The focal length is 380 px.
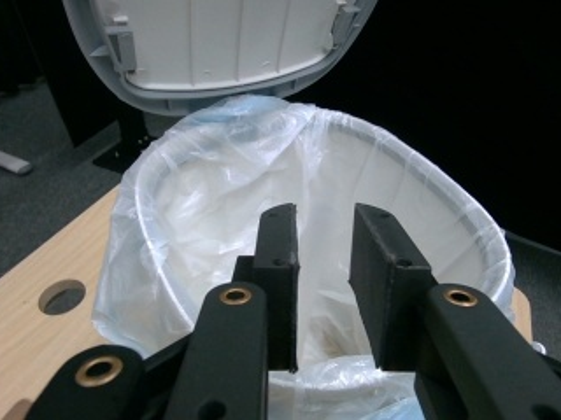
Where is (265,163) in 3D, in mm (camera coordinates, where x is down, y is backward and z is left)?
(-34, -276, 11)

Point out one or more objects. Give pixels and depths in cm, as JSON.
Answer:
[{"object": "translucent blue-tinted bag", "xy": [183, 202], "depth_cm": 27.8}]

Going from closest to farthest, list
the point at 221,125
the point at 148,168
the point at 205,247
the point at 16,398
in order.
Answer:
the point at 148,168, the point at 221,125, the point at 205,247, the point at 16,398

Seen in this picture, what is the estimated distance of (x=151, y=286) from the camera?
0.174 metres

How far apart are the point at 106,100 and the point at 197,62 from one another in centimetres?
139.4

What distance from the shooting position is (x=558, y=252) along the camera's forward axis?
1.329 meters

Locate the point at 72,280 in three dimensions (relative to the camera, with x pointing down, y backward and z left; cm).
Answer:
(8.5, -46.1, 24.9)

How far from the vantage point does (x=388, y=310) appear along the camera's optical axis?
74mm

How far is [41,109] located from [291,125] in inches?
86.75

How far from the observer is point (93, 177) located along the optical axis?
5.322 ft

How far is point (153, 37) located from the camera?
0.722 feet

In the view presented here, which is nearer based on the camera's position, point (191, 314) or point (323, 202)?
point (191, 314)

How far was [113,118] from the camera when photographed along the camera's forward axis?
5.040 feet

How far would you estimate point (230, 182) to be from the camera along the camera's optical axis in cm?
28.6

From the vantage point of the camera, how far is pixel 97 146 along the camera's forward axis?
1.793 metres

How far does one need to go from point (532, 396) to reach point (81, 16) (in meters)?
0.232

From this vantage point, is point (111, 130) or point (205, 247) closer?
point (205, 247)

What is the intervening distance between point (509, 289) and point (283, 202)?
0.186m
